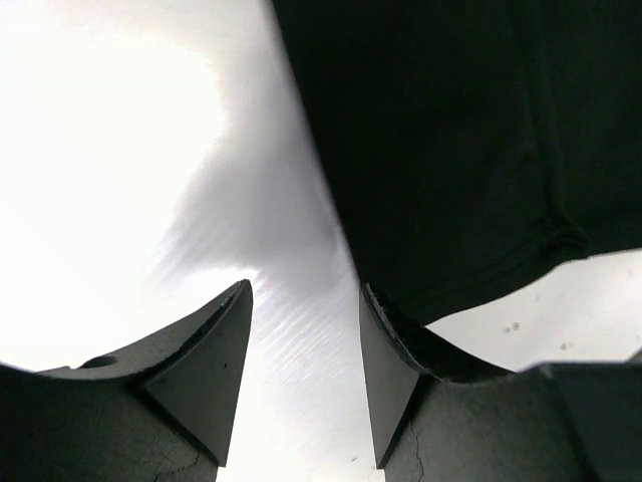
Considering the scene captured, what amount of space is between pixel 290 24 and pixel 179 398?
134mm

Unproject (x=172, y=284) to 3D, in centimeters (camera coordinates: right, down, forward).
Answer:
(-6.7, 1.9, 17.7)

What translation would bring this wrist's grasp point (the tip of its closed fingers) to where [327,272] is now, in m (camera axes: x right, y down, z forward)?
(0.010, -0.004, 0.038)

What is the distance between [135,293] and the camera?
0.176 meters

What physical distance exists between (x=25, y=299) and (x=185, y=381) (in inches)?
5.33

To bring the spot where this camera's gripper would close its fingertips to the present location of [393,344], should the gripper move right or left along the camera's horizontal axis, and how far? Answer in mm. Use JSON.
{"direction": "right", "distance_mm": 22}

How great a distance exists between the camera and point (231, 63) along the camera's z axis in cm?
15.1

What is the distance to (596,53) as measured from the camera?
0.555 ft

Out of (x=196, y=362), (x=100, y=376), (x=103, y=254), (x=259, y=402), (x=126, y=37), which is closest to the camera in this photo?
(x=100, y=376)

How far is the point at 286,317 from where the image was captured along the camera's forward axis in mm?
192

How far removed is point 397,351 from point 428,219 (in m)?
0.112

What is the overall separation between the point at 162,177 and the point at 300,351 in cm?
10.6

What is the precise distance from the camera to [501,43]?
0.160m

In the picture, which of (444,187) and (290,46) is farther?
(444,187)

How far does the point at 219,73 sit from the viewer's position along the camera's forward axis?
152mm

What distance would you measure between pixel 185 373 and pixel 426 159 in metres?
0.136

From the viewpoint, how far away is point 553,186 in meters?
0.188

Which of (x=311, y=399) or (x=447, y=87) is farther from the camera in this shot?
(x=311, y=399)

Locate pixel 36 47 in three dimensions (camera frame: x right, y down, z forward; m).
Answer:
(-0.102, -0.070, 0.139)

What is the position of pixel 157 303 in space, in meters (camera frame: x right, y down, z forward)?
(-0.074, 0.027, 0.179)

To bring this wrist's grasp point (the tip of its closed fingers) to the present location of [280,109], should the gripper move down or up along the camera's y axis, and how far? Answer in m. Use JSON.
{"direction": "up", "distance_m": 0.072}

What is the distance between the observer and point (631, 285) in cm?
22.2

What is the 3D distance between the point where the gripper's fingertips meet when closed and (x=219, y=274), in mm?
50

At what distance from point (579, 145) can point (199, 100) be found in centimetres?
17.3

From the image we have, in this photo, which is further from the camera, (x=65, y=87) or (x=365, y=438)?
(x=365, y=438)

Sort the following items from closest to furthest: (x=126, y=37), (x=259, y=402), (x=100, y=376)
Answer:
(x=100, y=376) < (x=126, y=37) < (x=259, y=402)

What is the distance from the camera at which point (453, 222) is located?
0.185m
